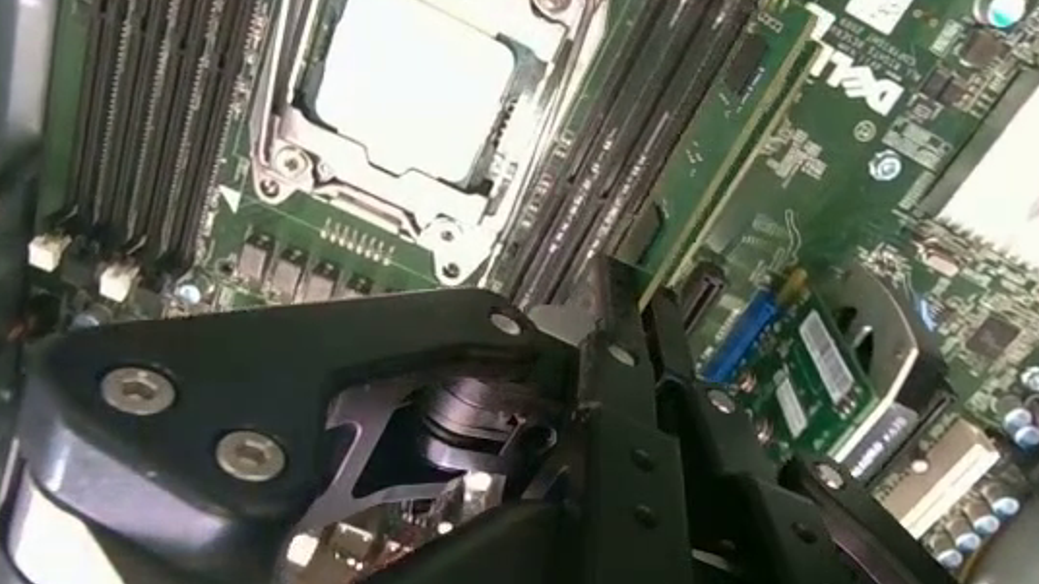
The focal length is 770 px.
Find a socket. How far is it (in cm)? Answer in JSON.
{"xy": [417, 80], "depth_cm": 19.4}
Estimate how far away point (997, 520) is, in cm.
25.4
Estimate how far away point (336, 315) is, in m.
0.101
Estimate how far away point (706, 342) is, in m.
0.236
